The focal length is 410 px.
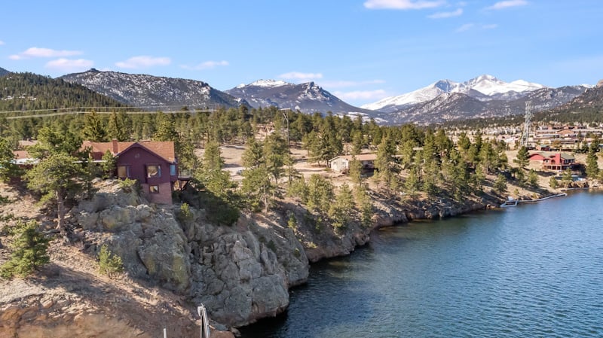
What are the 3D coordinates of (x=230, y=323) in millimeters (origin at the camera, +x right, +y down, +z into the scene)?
(-6801, 14754, 39219)

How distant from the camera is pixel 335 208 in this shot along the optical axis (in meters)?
68.2

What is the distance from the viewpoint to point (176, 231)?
4053 cm

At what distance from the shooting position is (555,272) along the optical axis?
53.6m

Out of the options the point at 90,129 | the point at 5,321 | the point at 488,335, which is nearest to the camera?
the point at 5,321

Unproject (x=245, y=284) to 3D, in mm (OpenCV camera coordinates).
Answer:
(-5734, 11852, 41938)

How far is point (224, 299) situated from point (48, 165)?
20.0 meters

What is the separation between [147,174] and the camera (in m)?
46.2

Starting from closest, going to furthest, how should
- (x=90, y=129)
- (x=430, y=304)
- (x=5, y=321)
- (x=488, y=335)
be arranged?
(x=5, y=321)
(x=488, y=335)
(x=430, y=304)
(x=90, y=129)

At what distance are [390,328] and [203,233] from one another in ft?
70.3

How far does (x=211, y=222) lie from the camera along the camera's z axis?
4638 cm

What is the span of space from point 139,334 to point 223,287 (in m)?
11.5

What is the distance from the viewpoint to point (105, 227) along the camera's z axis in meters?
37.3

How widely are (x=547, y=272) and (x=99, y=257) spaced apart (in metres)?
53.2

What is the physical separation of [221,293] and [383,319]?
16284 millimetres

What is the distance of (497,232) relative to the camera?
7681 cm

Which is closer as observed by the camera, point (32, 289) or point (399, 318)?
point (32, 289)

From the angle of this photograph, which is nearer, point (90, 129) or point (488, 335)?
point (488, 335)

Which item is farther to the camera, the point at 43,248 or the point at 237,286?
the point at 237,286

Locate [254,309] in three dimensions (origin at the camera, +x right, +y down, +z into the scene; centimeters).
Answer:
(-475, 1420, 4138)

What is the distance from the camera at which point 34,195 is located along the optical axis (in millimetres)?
39312

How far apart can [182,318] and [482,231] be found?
63402mm

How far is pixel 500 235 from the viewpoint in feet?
244
